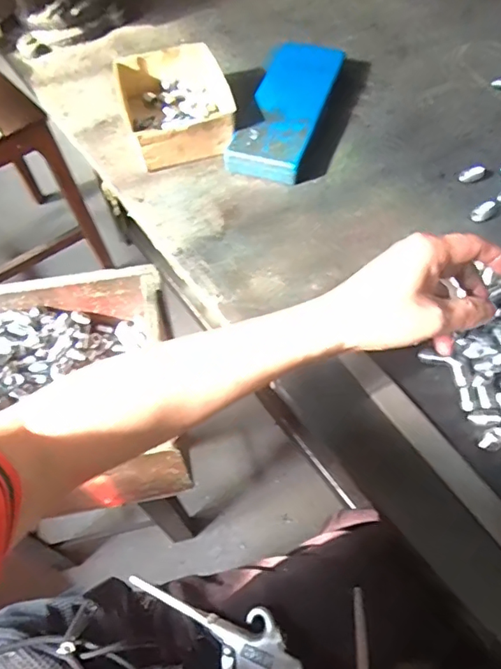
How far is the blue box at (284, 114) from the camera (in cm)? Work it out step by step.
Edge pixels: (311, 44), (257, 178)
True size: about 18.0 cm
Size in pixels = sqrt((311 - 257)^2 + (178 - 44)^2) = 144 px
Focal length: about 510 px
Depth = focal length * true size / size in pixels = 510 * 18.0 / 144 = 63.8 cm
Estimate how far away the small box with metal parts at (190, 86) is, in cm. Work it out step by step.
Edge pixels: (164, 49), (193, 162)
True size: about 14.4 cm
Size in pixels = sqrt((193 - 164)^2 + (162 - 49)^2) = 117 px
Depth = focal length * true size / size in pixels = 510 * 14.4 / 117 = 62.8 cm
